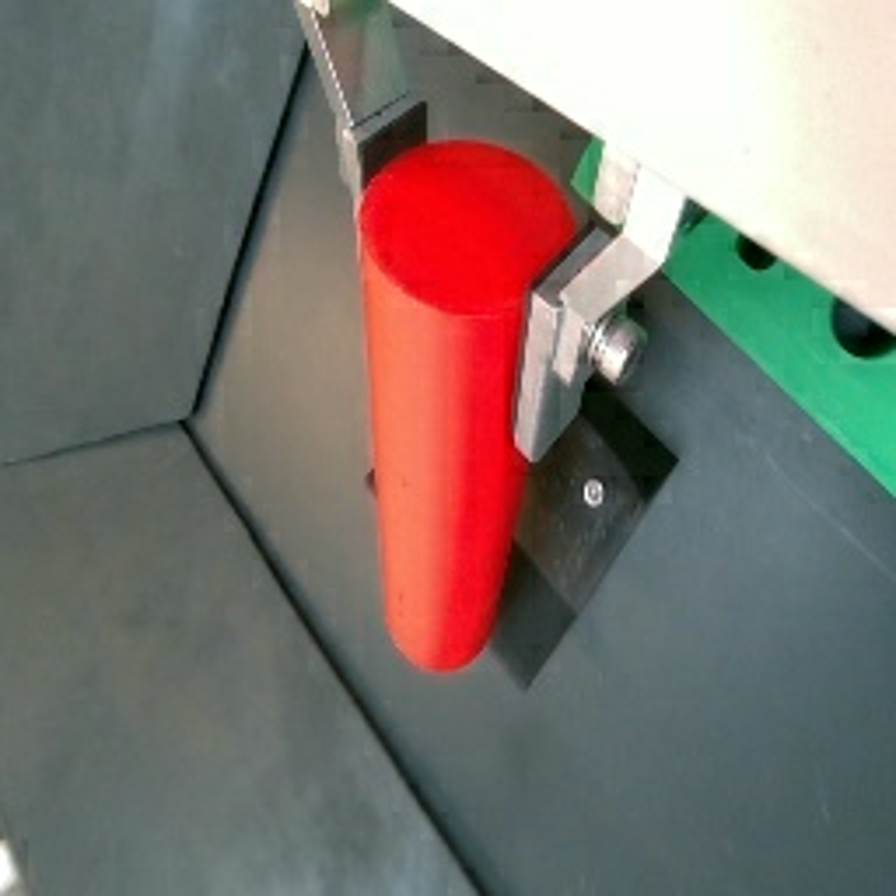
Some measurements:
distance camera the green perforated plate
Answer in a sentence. It's about 0.184 m away.
